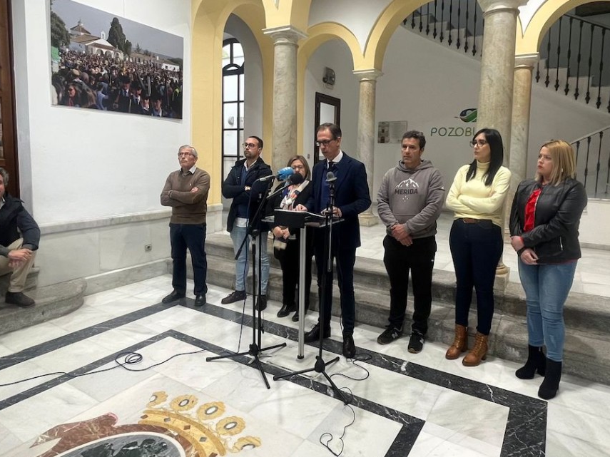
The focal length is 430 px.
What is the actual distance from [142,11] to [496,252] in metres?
4.62

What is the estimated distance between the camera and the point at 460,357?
3.16 metres

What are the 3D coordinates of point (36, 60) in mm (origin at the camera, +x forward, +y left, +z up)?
(4193, 2499, 1570)

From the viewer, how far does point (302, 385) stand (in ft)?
9.19

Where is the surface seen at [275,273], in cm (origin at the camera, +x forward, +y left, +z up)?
(476, 31, -49)

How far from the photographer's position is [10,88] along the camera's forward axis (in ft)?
13.8

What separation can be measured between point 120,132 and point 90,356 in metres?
2.66

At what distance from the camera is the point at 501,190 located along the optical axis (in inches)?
109

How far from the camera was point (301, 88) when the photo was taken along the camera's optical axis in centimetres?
819

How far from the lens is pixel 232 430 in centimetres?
233

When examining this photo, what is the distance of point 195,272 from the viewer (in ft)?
14.4

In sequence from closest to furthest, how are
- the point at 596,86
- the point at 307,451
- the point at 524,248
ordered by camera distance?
1. the point at 307,451
2. the point at 524,248
3. the point at 596,86

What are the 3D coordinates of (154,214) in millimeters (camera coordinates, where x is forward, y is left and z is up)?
(5393, 1822, 173)

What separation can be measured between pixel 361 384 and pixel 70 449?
164 cm

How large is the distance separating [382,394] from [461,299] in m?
0.91

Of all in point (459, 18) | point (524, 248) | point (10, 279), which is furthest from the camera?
point (459, 18)

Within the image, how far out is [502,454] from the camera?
212cm

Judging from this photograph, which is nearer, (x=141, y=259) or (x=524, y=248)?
(x=524, y=248)

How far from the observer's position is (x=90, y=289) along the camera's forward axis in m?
4.77

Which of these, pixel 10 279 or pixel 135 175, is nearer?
pixel 10 279

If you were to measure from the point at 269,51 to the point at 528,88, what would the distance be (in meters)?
4.33

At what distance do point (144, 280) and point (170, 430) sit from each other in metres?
3.23
